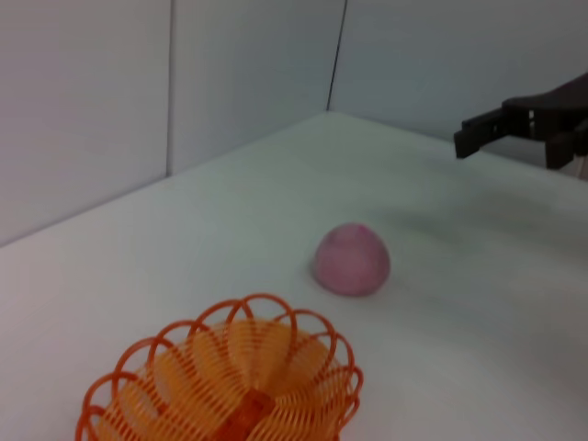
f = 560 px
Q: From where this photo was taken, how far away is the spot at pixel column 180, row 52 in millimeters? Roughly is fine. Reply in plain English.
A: From where the picture was taken, the spot at pixel column 180, row 52 is about 559 millimetres away.
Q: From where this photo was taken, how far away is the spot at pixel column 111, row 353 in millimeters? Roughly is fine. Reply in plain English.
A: From where the picture was taken, the spot at pixel column 111, row 353 is about 365 millimetres away.
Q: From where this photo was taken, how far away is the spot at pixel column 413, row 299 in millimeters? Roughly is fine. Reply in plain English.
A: From where the picture was taken, the spot at pixel column 413, row 299 is about 468 millimetres away.
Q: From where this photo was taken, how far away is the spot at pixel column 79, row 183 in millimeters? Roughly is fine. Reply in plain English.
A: From where the picture was taken, the spot at pixel column 79, row 183 is about 502 millimetres away.
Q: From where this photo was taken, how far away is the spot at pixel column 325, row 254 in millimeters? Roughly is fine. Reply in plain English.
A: From where the picture was taken, the spot at pixel column 325, row 254 is about 457 millimetres away.
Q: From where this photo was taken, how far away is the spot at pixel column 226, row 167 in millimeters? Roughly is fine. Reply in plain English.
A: From where the picture was taken, the spot at pixel column 226, row 167 is about 660 millimetres away.
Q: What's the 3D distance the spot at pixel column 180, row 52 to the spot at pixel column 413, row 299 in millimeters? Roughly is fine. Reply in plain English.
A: Straight-line distance, the spot at pixel column 180, row 52 to the spot at pixel column 413, row 299: 328 millimetres.
